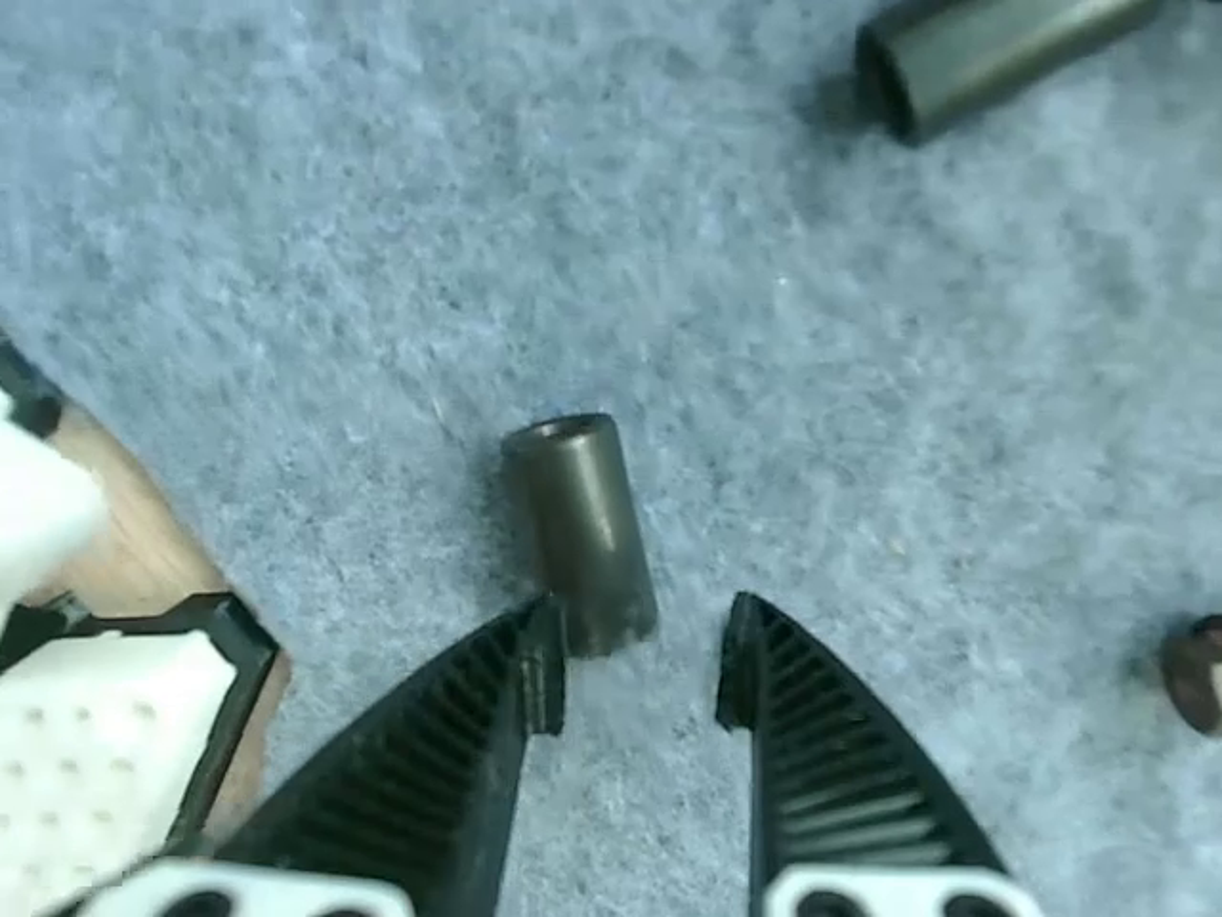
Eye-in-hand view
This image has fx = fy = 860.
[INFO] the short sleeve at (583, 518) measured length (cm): 4
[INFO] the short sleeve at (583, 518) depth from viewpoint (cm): 13
